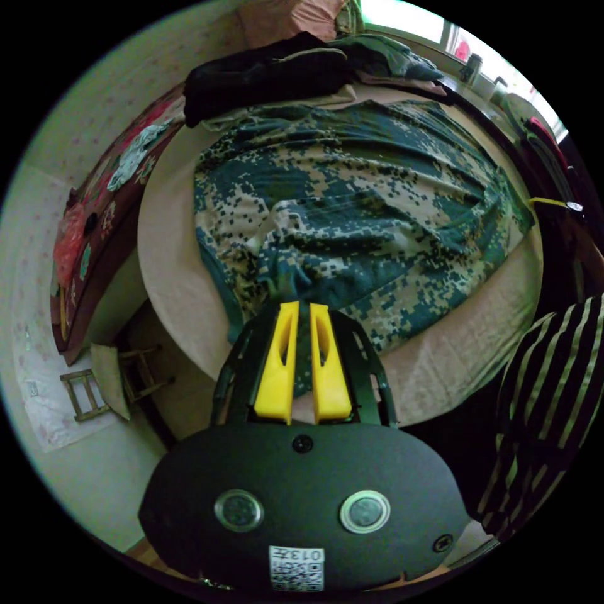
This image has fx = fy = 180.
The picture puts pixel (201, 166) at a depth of 234 millimeters.
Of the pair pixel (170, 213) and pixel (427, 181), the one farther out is pixel (170, 213).
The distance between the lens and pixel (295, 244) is 220 millimeters.
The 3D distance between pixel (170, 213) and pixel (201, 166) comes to 107 millimeters.
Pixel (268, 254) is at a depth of 214 millimeters.
